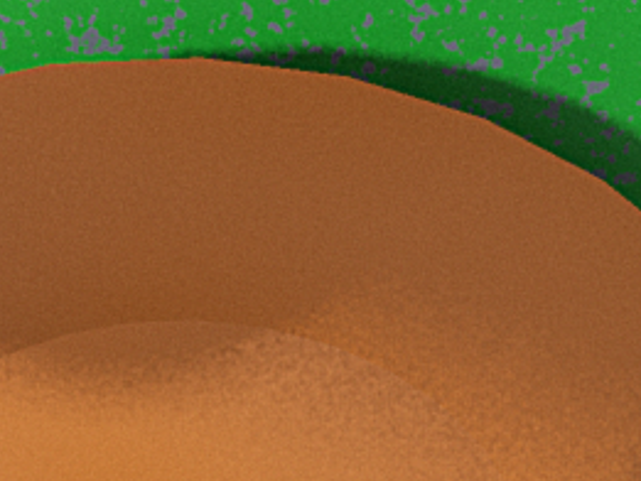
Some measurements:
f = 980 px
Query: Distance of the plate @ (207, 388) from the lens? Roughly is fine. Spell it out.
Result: Eighteen centimetres.
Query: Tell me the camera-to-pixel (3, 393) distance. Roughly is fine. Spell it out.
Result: Seventeen centimetres.
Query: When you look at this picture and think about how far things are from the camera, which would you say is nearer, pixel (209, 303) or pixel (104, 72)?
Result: Pixel (104, 72).
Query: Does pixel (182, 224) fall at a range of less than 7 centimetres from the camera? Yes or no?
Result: No.
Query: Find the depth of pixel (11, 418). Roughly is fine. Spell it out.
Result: Eighteen centimetres.
